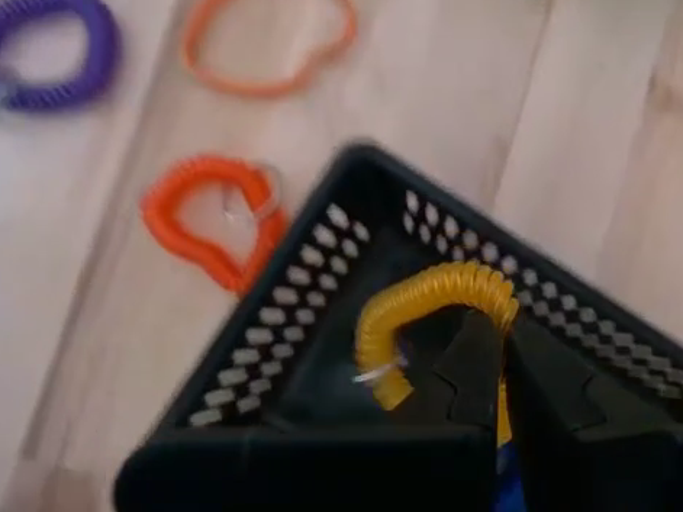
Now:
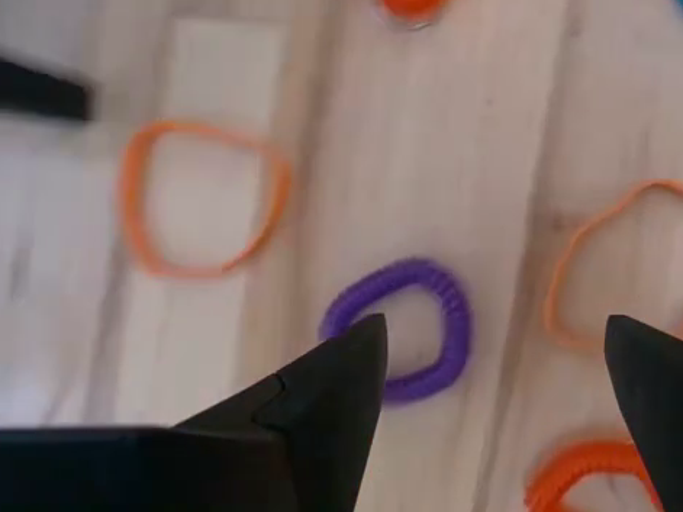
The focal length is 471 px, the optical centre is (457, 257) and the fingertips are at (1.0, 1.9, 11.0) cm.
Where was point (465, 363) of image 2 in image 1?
[108, 85]
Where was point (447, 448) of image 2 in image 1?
[84, 164]
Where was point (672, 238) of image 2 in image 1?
[304, 7]
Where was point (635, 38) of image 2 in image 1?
out of view
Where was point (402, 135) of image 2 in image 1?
out of view
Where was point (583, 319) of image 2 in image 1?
[220, 63]
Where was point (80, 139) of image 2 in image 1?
out of view
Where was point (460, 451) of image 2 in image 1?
[97, 168]
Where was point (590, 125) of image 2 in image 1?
out of view
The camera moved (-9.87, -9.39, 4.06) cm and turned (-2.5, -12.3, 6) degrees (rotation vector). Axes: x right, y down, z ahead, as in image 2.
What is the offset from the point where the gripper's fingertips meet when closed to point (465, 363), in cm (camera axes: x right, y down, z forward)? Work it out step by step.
Same point in image 1: (108, 85)
Lens distortion: small
With the camera's turn undone = (108, 85) rotated by (2.5, 12.3, -6) degrees = (227, 113)
Shift in y = 113 - 363 = -250 px
Pixels from centre = 113 - 257 = -144 px
Depth = (focal length · move down - pixels from centre · move ahead) / shift = (471 · (-9.39) - (-144) · 4.06) / (-250) = (-4422.69 - (-584.64)) / (-250) = -3838.05 / (-250) = 15.4 cm
Right of the camera = (x - centre x) · depth / focal length = (465 - 457) · 15.4 / 471 = 0.3 cm
Down from the camera = (y - centre y) · depth / focal length = (363 - 257) · 15.4 / 471 = 3.5 cm
From the fingertips = (right, down, depth) - fingertips = (0.3, 3.5, 15.4) - (1.0, 1.9, 11.0) = (-0.7, 1.6, 4.4) cm
Between the fingers? no
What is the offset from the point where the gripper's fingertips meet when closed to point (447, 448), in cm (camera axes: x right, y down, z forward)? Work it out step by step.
Same point in image 1: (84, 164)
Lens distortion: small
With the camera's turn undone = (84, 164) rotated by (2.5, 12.3, -6) degrees = (217, 186)
Shift in y = 186 - 448 = -262 px
Pixels from centre = 186 - 257 = -71 px
Depth = (focal length · move down - pixels from centre · move ahead) / shift = (471 · (-9.39) - (-71) · 4.06) / (-262) = (-4422.69 - (-288.26)) / (-262) = -4134.43 / (-262) = 15.8 cm
Right of the camera = (x - centre x) · depth / focal length = (447 - 457) · 15.8 / 471 = -0.3 cm
Down from the camera = (y - centre y) · depth / focal length = (448 - 257) · 15.8 / 471 = 6.4 cm
From the fingertips = (right, down, depth) - fingertips = (-0.3, 6.4, 15.8) - (1.0, 1.9, 11.0) = (-1.3, 4.5, 4.8) cm
Between the fingers? no
